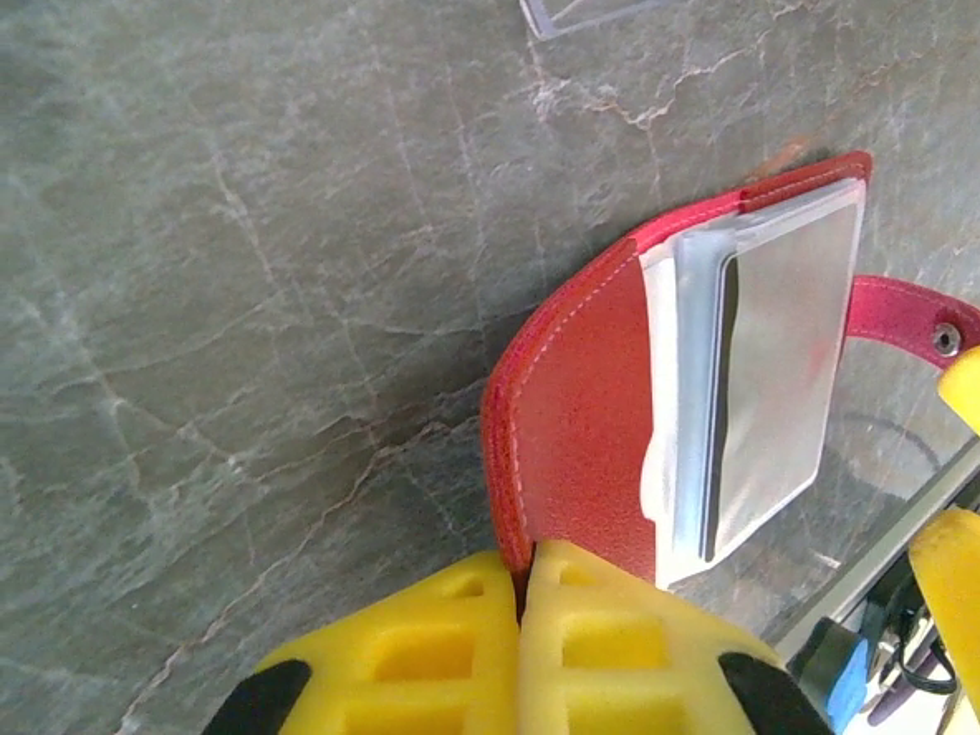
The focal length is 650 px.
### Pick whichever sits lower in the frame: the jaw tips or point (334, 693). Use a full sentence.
In the frame, point (334, 693) appears lower than the jaw tips.

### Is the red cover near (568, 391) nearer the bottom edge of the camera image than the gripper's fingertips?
No.

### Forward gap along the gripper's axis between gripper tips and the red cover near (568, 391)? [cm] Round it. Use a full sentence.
The axial distance from the jaws to the red cover near (568, 391) is 3 cm.

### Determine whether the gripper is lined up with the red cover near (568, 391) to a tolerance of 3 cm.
yes

